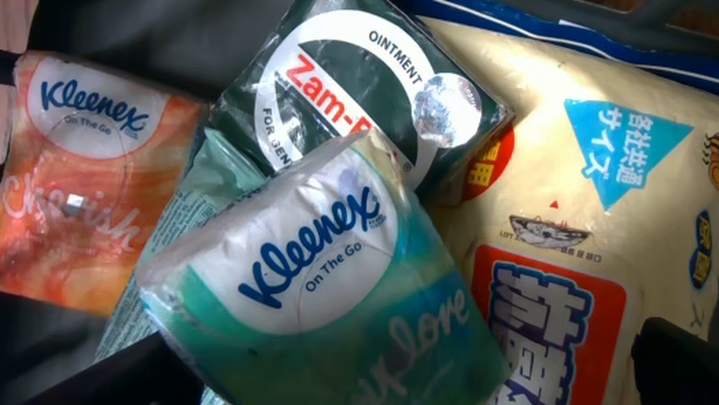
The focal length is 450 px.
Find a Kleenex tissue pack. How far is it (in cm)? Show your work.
Location: (310, 308)
Edges: (224, 397), (447, 251)
Span in pixels = sqrt((447 - 224)^2 + (397 - 251)^2) = 267 px
True span ≈ 4.7 cm
Depth = focal length * true span / span in pixels = 450 * 4.7 / 267 = 7.9 cm
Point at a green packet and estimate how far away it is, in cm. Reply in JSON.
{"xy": [350, 72], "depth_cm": 11.1}
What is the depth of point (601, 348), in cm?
10.7
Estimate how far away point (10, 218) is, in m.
0.13
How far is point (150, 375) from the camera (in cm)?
8.0
